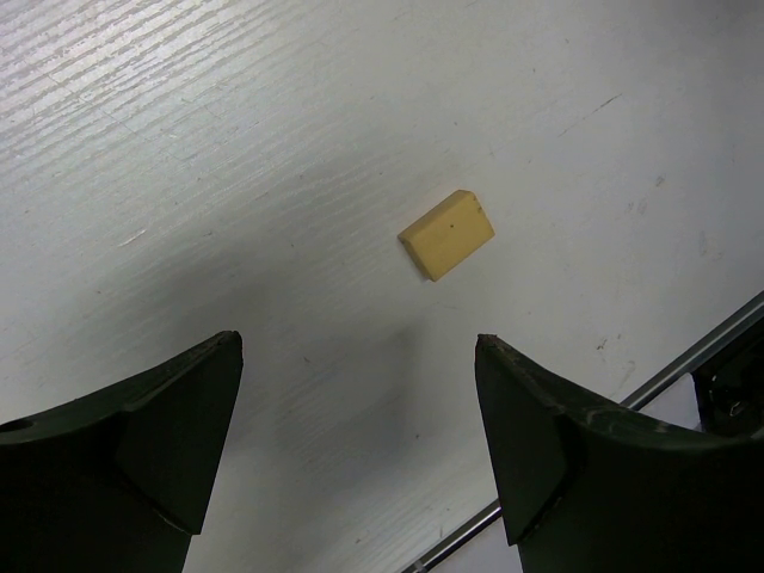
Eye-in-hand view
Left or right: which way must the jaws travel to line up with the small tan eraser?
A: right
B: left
A

